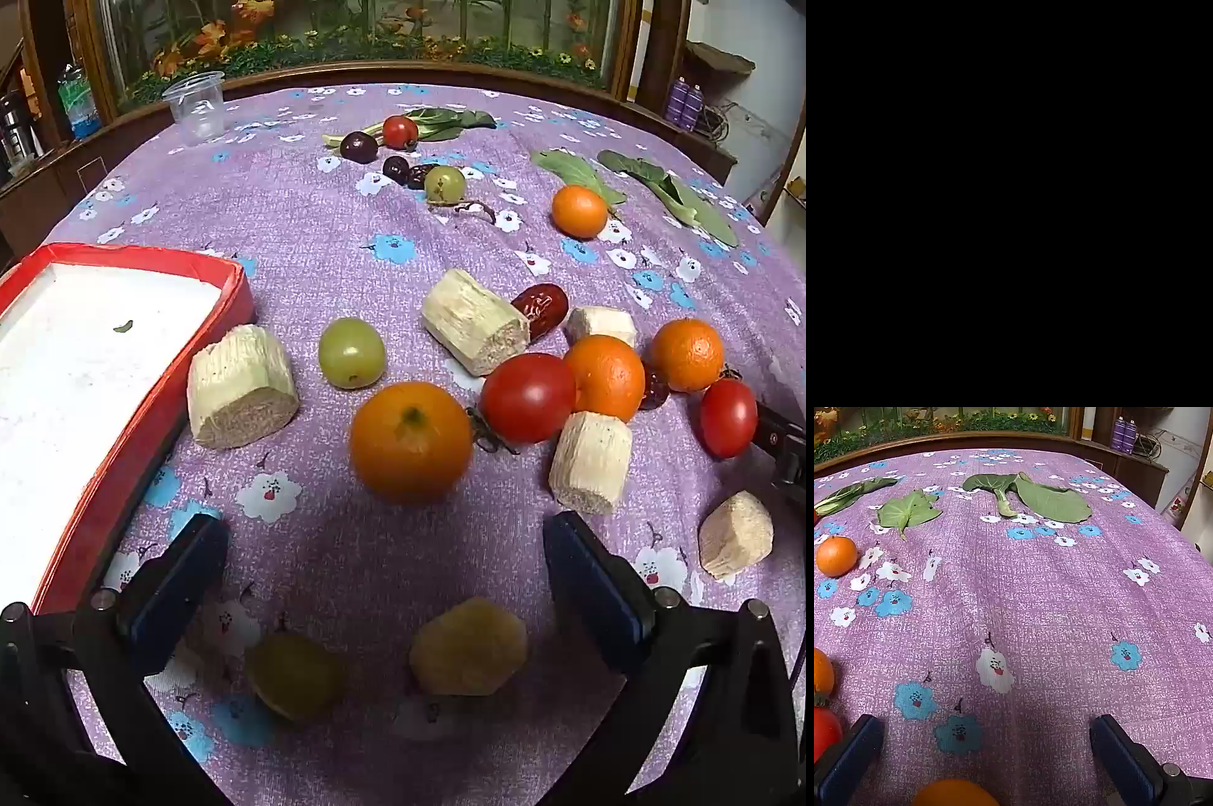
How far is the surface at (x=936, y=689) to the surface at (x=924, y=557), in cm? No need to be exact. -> roughly 11 cm
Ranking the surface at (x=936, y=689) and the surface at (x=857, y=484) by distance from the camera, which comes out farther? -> the surface at (x=857, y=484)
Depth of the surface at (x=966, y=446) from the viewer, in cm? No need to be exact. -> roughly 103 cm
